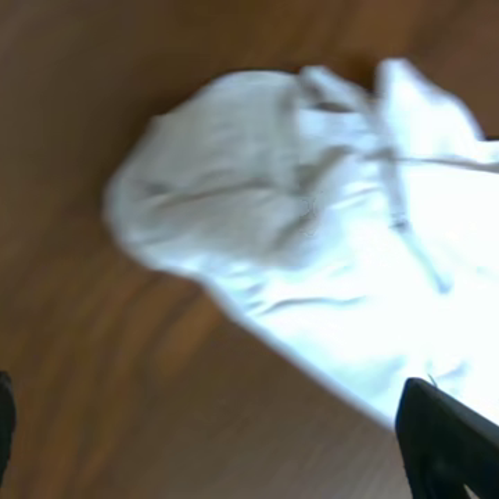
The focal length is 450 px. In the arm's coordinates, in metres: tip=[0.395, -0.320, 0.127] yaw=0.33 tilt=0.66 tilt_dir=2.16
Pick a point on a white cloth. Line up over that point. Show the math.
White cloth: at (381, 234)
Where the gripper would land: (257, 372)
Gap right in the image ≈ 0.060 m
Gap up in the image ≈ 0.064 m
Image right, in the arm's axes = (cos(yaw), sin(yaw)) = (cos(0.33), sin(0.33)) = (0.946, 0.324)
Image up, in the arm's axes = (-sin(yaw), cos(yaw)) = (-0.324, 0.946)
Move = gap right × image right + gap up × image up = 0.060 × (0.946, 0.324) + 0.064 × (-0.324, 0.946) = (0.036, 0.080) m
Target = tip + move = (0.395, -0.320) + (0.036, 0.080) = (0.431, -0.240) m
Length of the move = √(0.036² + 0.080²) = 0.088 m
Lined up before moving (within 0.02 m)? 0.088 ≥ 0.02, so no
